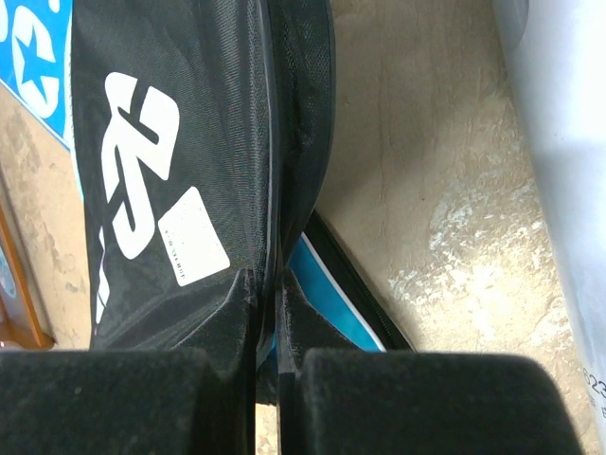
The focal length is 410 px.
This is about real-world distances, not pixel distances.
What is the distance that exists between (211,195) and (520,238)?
0.14 metres

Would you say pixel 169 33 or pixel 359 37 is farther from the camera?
pixel 359 37

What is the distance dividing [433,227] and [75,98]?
225 millimetres

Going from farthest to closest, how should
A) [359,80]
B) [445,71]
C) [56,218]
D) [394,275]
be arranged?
1. [56,218]
2. [394,275]
3. [359,80]
4. [445,71]

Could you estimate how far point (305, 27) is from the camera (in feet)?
0.40

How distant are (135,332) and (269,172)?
0.15 metres

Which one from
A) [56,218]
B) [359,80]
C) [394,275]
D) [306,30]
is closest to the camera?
[306,30]

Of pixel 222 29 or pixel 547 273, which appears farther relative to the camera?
pixel 547 273

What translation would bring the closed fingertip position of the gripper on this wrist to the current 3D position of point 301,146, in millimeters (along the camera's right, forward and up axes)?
(12, -21, 43)

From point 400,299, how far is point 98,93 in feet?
0.68

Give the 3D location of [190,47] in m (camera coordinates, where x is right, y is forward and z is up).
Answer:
(-0.044, 0.158, 0.070)

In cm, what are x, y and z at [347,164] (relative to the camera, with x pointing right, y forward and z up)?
(2.5, 23.7, 3.6)

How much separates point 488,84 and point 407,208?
0.07m

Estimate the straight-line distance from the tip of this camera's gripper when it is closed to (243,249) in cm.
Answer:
1.4

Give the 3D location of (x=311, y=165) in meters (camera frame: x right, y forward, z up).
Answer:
(0.002, 0.130, 0.019)

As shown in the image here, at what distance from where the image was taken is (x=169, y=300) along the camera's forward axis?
0.20 m

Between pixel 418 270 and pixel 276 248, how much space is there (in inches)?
5.19

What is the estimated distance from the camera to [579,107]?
0.12 m

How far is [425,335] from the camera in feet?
0.79

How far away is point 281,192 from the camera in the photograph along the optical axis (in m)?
0.13

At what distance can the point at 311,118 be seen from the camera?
12.8 cm

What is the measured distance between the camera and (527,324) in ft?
0.68

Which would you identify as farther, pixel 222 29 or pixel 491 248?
pixel 491 248

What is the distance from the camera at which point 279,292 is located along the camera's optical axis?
0.12 m

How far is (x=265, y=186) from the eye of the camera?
0.12 m

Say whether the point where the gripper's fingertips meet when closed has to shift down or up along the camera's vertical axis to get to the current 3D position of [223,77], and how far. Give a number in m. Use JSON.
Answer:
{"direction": "up", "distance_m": 0.070}

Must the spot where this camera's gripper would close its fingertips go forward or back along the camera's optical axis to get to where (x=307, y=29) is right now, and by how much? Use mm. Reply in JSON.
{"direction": "back", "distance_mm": 25}
